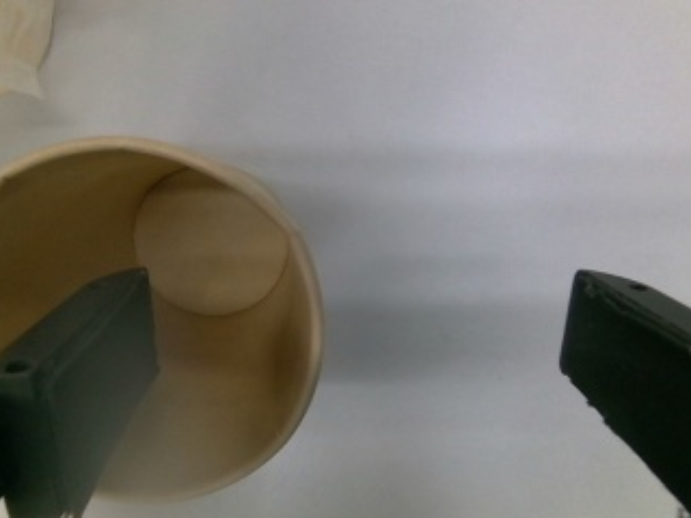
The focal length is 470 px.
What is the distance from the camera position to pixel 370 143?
6.13 inches

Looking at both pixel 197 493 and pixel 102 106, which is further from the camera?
pixel 102 106

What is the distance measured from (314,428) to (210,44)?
0.141m

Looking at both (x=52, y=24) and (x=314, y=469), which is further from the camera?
(x=314, y=469)

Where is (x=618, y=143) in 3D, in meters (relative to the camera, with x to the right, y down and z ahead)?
(0.091, -0.039, 0.162)

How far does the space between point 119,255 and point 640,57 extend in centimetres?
17.8

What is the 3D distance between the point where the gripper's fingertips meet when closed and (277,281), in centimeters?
5.5

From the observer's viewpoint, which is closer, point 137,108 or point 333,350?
point 137,108

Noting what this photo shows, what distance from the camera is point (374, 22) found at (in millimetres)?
146

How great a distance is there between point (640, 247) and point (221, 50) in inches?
6.23

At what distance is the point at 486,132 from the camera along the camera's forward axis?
6.22 inches

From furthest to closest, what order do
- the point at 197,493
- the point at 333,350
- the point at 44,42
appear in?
the point at 333,350 → the point at 44,42 → the point at 197,493

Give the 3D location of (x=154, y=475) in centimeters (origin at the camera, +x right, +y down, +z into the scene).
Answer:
(-4.0, 4.5, 9.5)

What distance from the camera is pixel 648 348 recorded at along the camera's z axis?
76 mm

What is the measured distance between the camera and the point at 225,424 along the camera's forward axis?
0.107 metres

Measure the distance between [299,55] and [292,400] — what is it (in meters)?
0.107

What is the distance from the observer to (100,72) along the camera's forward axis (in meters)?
0.143

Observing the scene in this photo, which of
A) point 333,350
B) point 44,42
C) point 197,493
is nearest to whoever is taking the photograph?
point 197,493

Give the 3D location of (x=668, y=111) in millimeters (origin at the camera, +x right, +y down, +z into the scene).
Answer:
(106, -49, 161)

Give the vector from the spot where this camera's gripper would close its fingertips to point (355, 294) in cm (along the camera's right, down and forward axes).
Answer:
(0.2, 0.6, 5.6)

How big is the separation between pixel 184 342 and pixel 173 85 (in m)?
0.082

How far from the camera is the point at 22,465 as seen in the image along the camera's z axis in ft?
0.192

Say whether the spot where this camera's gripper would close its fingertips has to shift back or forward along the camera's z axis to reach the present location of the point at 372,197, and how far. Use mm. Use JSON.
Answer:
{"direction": "forward", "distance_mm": 47}

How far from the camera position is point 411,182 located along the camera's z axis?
0.160m

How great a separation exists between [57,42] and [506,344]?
18.4 cm

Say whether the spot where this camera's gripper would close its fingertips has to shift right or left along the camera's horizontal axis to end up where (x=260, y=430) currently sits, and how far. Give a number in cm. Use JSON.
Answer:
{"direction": "left", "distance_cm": 1.9}

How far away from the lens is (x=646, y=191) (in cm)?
16.7
